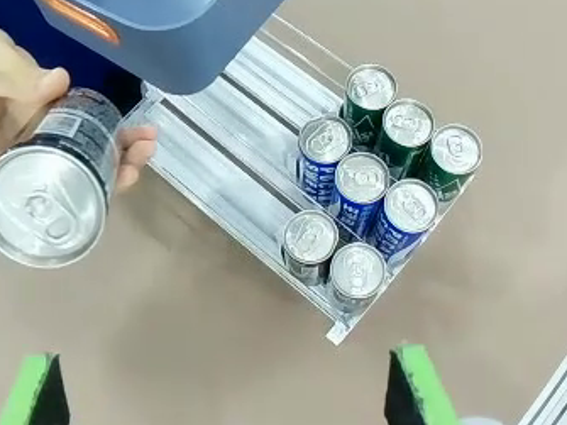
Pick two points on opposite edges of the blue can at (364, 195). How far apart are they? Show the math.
Actual size ≈ 4.4 cm
Opposite edges: (336, 184), (380, 202)
Apparent size = √((380 - 336)² + (202 - 184)²) = 48 px
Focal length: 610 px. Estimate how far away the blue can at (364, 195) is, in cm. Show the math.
Distance = focal length × actual size / apparent size = 610 × 4.4 / 48 = 55.9 cm
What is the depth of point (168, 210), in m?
0.719
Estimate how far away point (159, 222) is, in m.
0.715
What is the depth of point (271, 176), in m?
0.713
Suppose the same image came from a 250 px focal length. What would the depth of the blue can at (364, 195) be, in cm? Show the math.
Distance = focal length × actual size / apparent size = 250 × 4.4 / 48 = 22.9 cm
